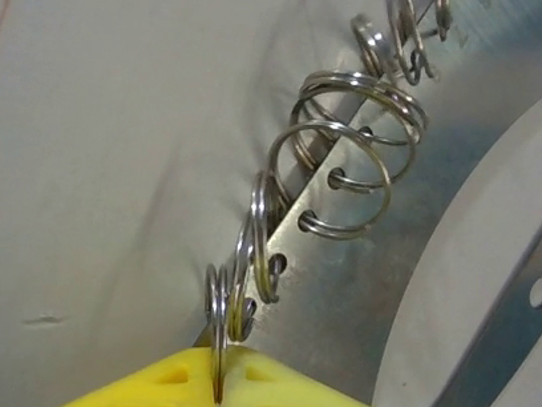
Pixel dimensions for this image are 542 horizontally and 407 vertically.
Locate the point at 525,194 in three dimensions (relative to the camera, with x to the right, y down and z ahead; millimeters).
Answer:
(60, -2, 132)

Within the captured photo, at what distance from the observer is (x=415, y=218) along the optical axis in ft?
0.384

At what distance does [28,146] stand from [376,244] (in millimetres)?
72

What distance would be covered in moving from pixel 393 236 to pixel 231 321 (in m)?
0.041

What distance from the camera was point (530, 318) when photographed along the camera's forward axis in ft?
0.460

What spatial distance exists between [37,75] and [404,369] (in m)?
0.098

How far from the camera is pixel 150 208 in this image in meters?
0.089

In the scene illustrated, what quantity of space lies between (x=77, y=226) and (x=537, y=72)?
0.109m

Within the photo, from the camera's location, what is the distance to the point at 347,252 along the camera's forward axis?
0.360 ft

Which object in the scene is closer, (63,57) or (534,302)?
(63,57)

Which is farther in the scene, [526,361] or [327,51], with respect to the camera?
[526,361]

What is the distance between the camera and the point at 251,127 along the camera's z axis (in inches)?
3.75

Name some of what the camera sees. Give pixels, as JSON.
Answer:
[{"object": "keyring", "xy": [385, 180]}]

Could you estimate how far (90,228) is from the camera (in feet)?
0.276

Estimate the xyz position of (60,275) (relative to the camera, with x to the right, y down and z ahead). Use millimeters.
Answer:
(-35, 12, 83)

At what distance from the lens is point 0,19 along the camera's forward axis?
73 millimetres

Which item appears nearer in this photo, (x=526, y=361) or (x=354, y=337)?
(x=354, y=337)

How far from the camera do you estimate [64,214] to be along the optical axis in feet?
0.269
